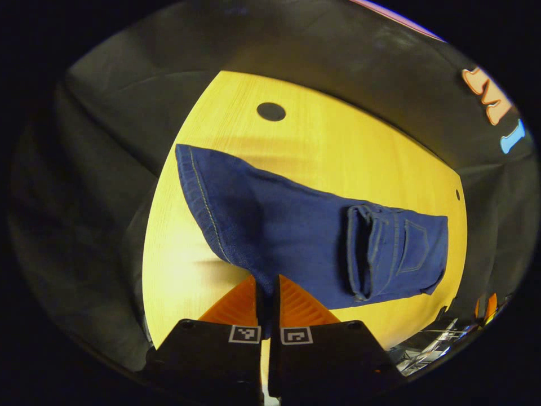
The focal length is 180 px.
What's the distance to the dark blue denim jeans @ (x=284, y=237) from the camera position? Measure in metres. Number only.
0.229
Need the closer of point (x=252, y=306) and the yellow wood-grain table @ (x=363, y=152) to the camera.
point (x=252, y=306)
Where along the depth axis is point (x=122, y=226), counting from the camera? Measure in metres. Number only.
0.465
